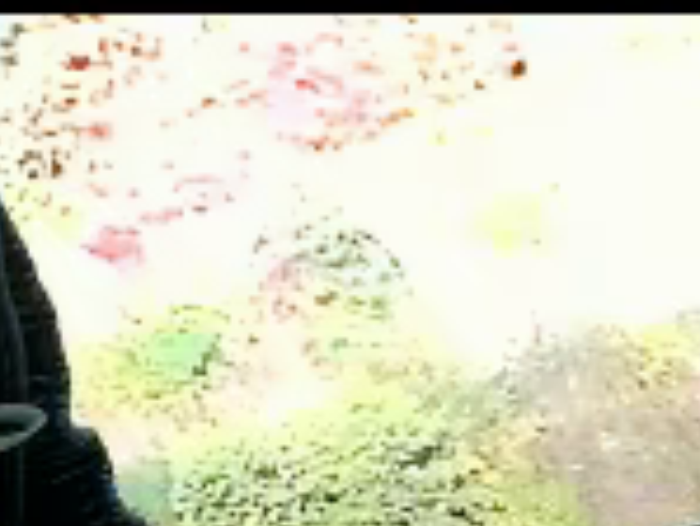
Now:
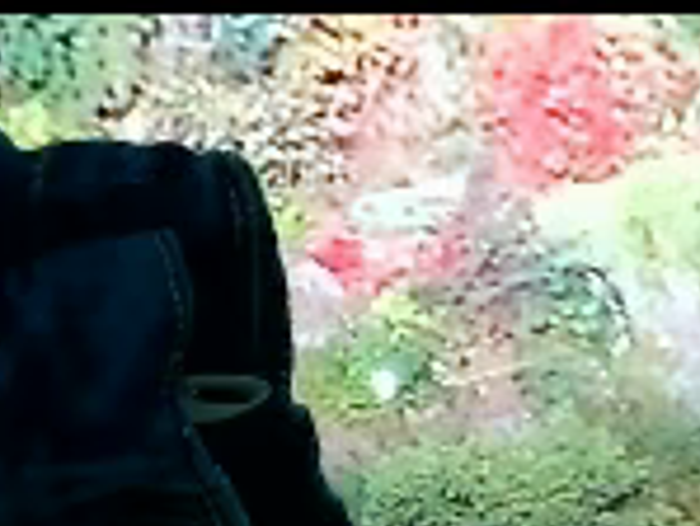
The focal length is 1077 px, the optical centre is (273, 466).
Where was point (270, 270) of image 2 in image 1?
[24, 295]
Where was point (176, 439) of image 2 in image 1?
out of view
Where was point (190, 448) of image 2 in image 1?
out of view
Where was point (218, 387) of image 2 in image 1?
out of view
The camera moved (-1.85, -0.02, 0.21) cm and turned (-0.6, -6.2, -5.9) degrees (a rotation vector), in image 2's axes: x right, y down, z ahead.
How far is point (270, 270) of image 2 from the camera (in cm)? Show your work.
Match in image 1: (24, 295)
Lens distortion: small
With the camera's turn undone = (24, 295) rotated by (0.6, 6.2, 5.9) degrees = (163, 268)
Parallax in x = 163 - 270 = -107 px
Pixels from centre = 163 - 273 = -110 px
Depth = (focal length * move right - pixels from centre * move ahead) / parallax = (1077 * (-1.85) - (-110) * 0.21) / (-107) = (-1992.45 - (-23.1)) / (-107) = -1969.35 / (-107) = 18.4 cm
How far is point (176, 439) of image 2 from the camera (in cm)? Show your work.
Match in image 1: out of view, so can't triangulate
Depth ~ 14.9 cm
